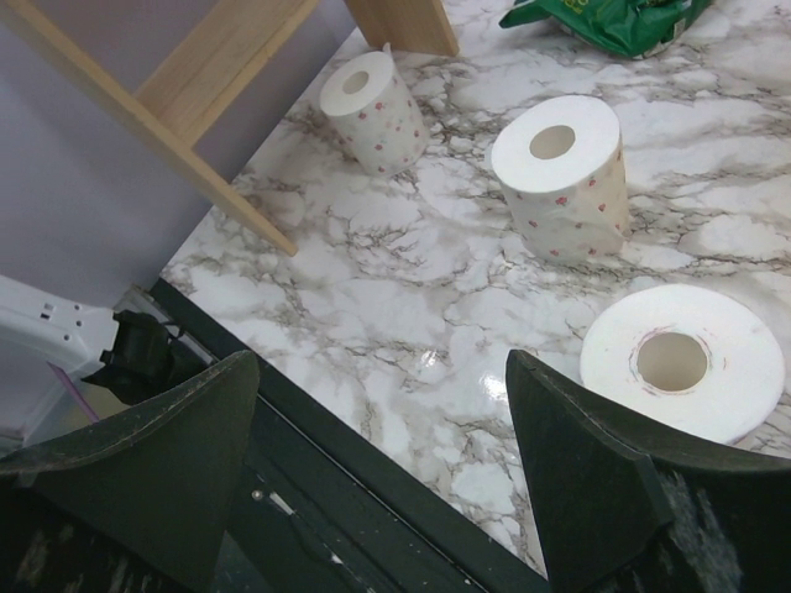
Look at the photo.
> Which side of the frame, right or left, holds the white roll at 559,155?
right
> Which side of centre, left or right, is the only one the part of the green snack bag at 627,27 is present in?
right
